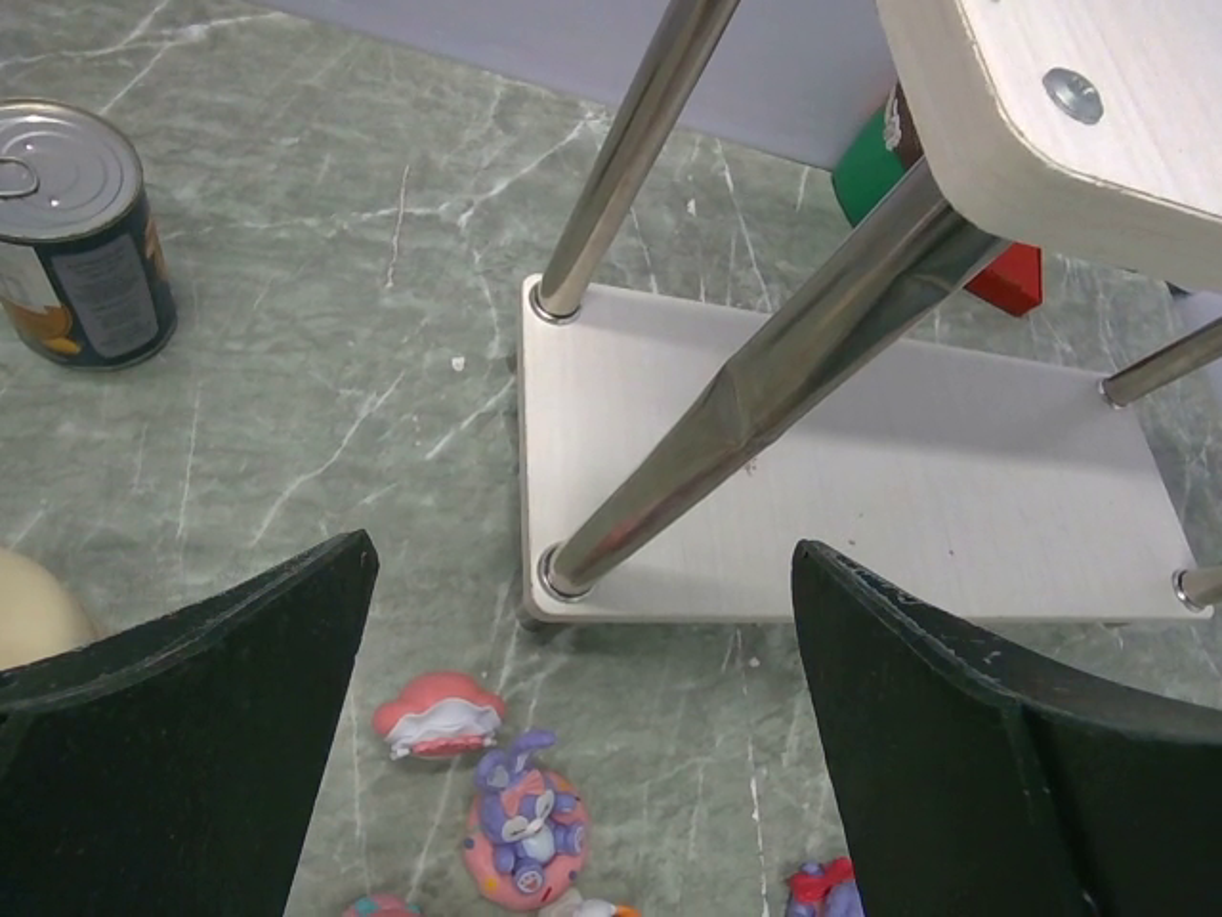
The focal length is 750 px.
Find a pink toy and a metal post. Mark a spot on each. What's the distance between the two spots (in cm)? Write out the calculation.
Pink toy: pixel (443, 715), depth ≈ 32.4 cm
Metal post: pixel (684, 39), depth ≈ 27.6 cm
Gap in the image plane ≈ 28.5 cm
Depth gap = 32.4 - 27.6 = 4.8 cm
Straight-line distance = √(gap in the image plane² + depth gap²) = √(28.5² + 4.8²) = 28.9 cm
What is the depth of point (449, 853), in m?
0.35
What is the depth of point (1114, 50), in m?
0.14
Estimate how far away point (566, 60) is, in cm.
58.5
